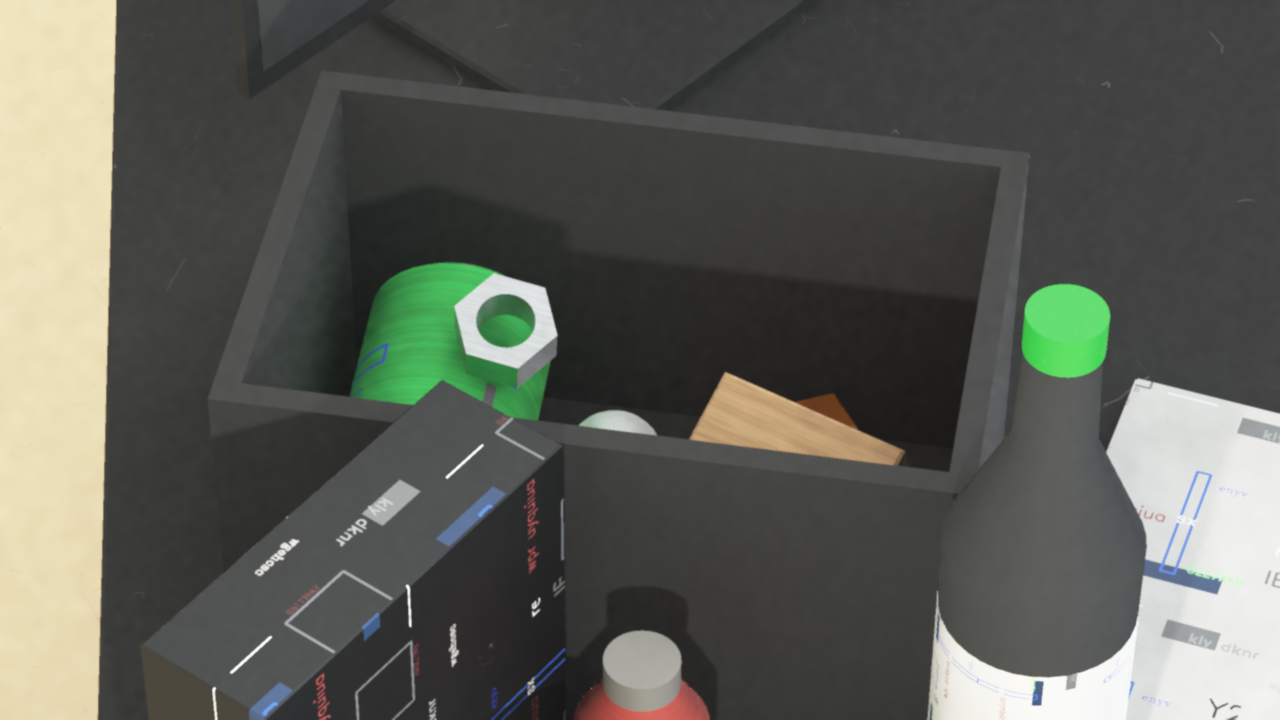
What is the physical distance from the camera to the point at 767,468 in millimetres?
1656

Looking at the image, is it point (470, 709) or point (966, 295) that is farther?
point (966, 295)

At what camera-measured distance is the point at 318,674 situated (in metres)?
1.545

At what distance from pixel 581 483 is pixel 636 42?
0.454m

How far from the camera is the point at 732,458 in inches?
65.36

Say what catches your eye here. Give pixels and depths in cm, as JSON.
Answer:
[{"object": "bottle", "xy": [1042, 545], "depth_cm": 157.3}]

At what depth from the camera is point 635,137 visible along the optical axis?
1805 millimetres

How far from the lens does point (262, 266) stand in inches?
68.36

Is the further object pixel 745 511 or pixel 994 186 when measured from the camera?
pixel 994 186

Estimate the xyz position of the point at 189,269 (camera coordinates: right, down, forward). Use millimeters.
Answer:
(-207, -42, 1984)

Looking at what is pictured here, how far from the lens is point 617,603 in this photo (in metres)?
1.723

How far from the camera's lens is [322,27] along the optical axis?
6.418 ft

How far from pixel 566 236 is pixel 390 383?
112mm

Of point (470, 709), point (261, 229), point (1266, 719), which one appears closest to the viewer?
point (470, 709)

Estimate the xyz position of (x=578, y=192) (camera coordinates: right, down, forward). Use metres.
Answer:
(-0.026, -0.071, 1.832)

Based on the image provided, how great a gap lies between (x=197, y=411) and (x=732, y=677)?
31.1 cm

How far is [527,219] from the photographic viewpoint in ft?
6.062

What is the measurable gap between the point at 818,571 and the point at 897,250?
0.621 ft
